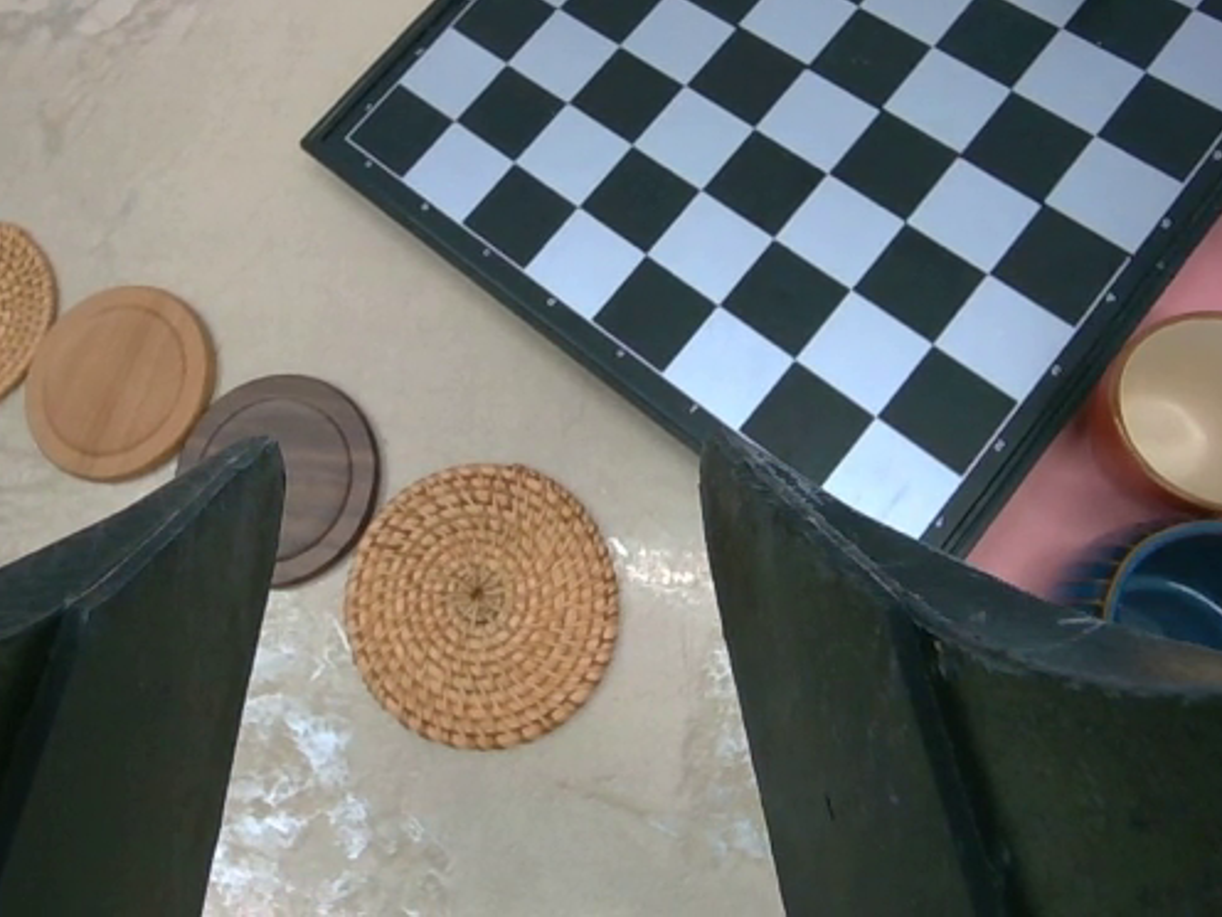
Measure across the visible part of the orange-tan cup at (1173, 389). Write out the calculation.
Physical span ≈ 5.9 cm
Opposite edges: (1173, 316), (1173, 499)
Span in the image = 499 - 316 = 183 px
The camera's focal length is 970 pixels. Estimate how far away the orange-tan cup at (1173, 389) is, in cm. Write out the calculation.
Distance from the camera = focal length * physical span / span in the image = 970 * 5.9 / 183 = 31.3 cm
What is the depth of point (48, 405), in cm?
43.3
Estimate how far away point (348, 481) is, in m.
0.396
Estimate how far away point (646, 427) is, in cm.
38.8
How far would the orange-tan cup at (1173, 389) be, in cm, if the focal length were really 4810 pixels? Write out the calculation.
Distance from the camera = focal length * physical span / span in the image = 4810 * 5.9 / 183 = 155.1 cm
